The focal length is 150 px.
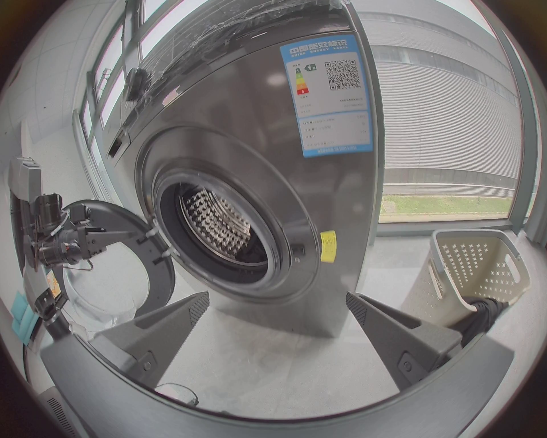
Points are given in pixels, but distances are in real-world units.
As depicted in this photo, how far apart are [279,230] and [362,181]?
5.06 inches

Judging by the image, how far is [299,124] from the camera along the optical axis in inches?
4.80

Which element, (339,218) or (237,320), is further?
(237,320)

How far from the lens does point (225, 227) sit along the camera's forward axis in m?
0.551

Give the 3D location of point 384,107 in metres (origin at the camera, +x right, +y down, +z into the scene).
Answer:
(0.512, -0.519, 0.481)

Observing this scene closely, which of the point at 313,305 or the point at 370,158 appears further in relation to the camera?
the point at 313,305

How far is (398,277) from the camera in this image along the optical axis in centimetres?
54.3

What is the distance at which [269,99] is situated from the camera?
0.115 metres

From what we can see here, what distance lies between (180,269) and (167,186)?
355 millimetres

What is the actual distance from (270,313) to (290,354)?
8.89 inches

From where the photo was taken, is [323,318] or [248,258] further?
[248,258]

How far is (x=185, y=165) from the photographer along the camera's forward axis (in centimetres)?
20.1

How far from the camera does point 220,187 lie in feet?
0.662

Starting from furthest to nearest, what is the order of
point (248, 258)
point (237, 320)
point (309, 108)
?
point (237, 320) → point (248, 258) → point (309, 108)

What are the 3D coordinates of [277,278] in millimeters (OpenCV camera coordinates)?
(8, 120, 284)

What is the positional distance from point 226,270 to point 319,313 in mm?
288

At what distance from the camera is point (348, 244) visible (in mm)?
180

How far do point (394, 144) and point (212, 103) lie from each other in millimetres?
820

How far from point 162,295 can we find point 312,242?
50.7cm

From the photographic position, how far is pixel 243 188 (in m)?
0.194

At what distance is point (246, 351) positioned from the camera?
1.484 feet

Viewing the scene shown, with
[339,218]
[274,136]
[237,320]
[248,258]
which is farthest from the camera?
[237,320]

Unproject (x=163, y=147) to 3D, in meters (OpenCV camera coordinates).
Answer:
(-0.179, -0.115, 0.191)
